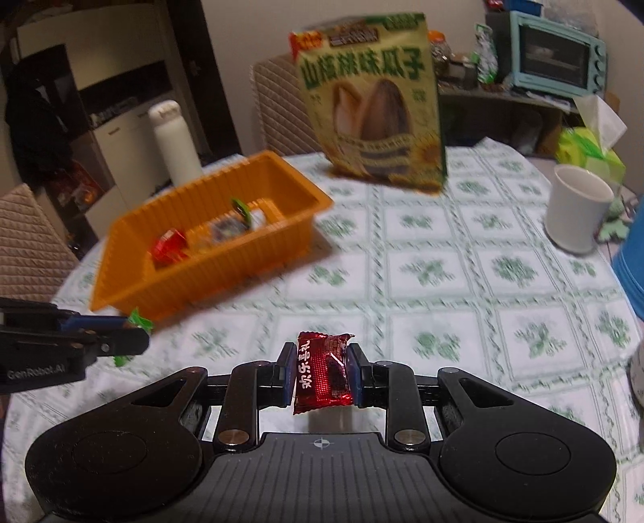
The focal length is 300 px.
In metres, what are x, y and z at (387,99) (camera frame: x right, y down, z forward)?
(0.082, -0.223, 0.324)

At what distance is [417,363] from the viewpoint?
22.6cm

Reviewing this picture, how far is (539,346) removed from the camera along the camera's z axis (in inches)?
8.19

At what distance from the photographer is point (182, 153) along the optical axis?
1.652ft

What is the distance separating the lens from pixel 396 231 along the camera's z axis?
0.346 m

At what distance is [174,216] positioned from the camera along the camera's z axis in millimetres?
408

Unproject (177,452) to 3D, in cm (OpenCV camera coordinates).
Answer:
(-2.9, 3.5, 4.7)

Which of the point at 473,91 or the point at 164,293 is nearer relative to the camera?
the point at 164,293

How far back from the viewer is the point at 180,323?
11.62 inches

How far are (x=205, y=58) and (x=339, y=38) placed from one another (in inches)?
116.48

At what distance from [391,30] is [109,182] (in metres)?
2.333

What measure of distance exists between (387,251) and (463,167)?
0.856 ft

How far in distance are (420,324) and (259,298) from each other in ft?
0.522

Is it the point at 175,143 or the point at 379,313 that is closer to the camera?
the point at 379,313

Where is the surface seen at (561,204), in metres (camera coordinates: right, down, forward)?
(0.273, -0.084, 0.255)

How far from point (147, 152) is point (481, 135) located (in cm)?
252.5

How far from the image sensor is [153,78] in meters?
2.049

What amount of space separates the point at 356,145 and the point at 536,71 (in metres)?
0.922

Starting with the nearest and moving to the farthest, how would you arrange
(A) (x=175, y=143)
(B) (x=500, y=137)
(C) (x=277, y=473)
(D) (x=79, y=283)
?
1. (C) (x=277, y=473)
2. (D) (x=79, y=283)
3. (A) (x=175, y=143)
4. (B) (x=500, y=137)

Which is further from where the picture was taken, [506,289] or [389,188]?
[389,188]

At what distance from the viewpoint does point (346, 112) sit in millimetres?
366

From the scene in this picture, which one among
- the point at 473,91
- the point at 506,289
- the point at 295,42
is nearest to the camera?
the point at 506,289

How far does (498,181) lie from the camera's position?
40.2 cm
